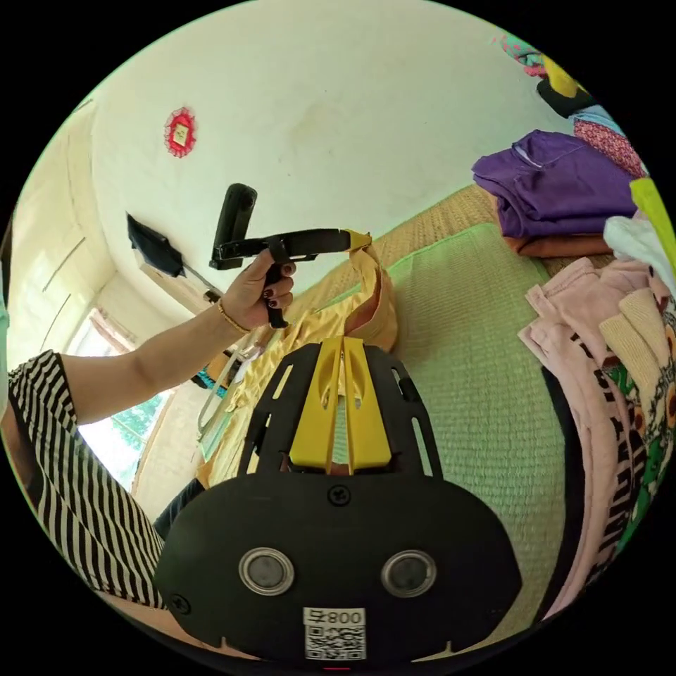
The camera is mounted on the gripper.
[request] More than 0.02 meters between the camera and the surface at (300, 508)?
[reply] Yes
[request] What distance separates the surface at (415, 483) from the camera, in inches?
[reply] 1.9 inches
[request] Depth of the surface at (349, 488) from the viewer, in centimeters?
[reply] 4.7 centimeters
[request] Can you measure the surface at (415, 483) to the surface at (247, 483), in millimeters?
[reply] 49 millimeters
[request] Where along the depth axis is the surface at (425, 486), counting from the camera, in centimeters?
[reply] 4.6 centimeters
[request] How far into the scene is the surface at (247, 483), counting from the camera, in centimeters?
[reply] 4.5 centimeters
